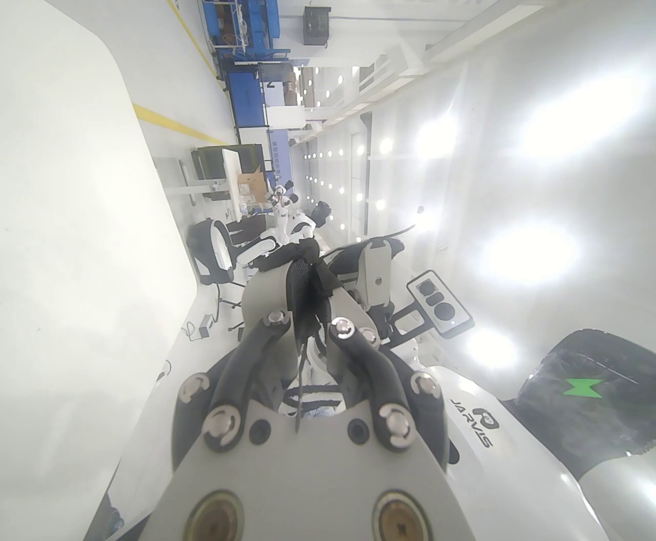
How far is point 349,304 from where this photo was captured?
107mm

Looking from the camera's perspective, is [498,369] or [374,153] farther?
[374,153]

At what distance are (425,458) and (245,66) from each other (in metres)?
7.201

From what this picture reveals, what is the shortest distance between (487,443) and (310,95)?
7978 mm

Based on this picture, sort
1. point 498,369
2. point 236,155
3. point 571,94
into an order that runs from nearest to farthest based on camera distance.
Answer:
point 236,155 < point 571,94 < point 498,369

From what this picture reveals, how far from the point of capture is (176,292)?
598 mm

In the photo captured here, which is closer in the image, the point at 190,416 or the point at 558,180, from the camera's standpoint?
the point at 190,416

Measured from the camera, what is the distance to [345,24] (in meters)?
4.961

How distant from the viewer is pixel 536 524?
27.4 cm

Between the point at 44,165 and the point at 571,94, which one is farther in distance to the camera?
the point at 571,94

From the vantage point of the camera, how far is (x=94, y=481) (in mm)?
296

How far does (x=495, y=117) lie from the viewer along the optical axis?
12.431 feet

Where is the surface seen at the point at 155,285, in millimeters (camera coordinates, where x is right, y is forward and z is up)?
(-351, 500, -37)

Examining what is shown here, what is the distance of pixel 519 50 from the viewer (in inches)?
136.90

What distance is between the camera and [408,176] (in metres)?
5.545

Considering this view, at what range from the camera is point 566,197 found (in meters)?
3.087

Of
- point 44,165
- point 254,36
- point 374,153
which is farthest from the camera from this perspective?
point 374,153

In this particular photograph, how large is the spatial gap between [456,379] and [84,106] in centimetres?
80.9

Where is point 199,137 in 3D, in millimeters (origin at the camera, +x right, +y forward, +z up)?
(-1729, 3393, 1950)

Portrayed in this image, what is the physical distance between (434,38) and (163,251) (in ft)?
23.447

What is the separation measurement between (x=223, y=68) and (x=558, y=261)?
7.202 m

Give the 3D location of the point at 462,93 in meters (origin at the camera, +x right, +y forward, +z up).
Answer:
(2.758, 4.282, 3.287)

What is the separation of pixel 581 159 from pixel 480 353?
3.288m
